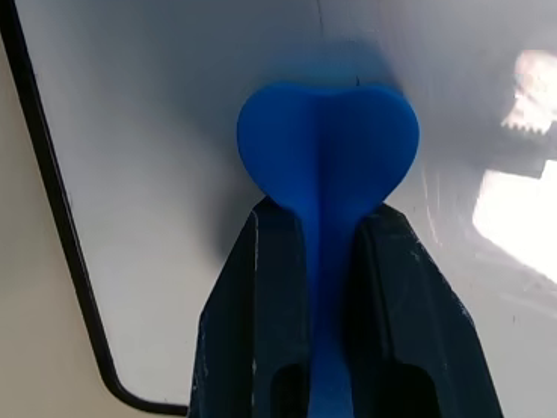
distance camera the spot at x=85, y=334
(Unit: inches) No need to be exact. 7 in
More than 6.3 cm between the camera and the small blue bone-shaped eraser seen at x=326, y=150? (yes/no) Yes
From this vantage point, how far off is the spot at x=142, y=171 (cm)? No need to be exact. 14 cm
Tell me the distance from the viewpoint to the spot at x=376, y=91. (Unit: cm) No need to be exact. 11 cm
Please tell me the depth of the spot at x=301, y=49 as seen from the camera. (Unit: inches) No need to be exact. 5 in
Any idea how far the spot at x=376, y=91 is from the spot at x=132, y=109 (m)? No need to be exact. 0.05 m
